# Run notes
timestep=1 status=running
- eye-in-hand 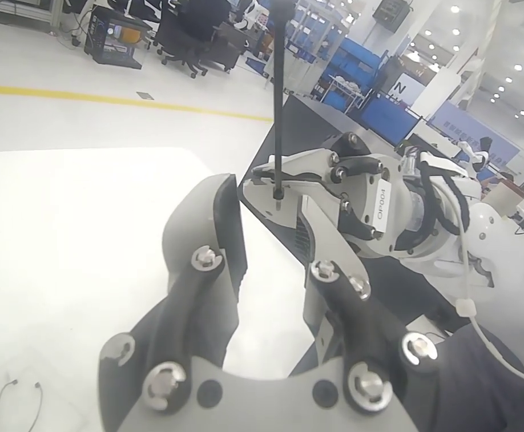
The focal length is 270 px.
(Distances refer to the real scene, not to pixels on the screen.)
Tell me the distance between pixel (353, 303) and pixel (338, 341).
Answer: 1.2 centimeters
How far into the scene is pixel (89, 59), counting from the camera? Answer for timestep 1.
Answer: 243.3 centimeters
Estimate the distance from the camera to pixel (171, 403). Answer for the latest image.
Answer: 5.7 centimeters
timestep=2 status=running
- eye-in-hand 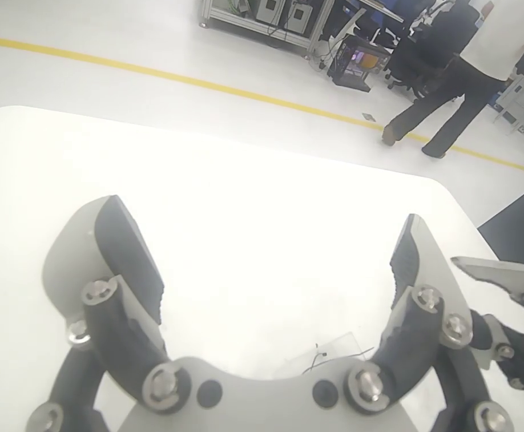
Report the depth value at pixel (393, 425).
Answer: 5.9 centimeters
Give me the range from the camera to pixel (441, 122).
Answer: 320.2 centimeters
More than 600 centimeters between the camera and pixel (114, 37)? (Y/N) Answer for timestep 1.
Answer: N
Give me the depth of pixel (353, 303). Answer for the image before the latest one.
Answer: 7.9 centimeters
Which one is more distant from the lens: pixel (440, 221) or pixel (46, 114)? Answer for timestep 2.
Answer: pixel (440, 221)
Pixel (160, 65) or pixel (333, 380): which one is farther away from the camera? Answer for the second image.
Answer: pixel (160, 65)
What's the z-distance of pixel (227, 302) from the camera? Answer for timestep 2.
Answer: 34.2 centimeters
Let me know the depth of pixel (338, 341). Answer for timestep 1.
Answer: 7.3 centimeters
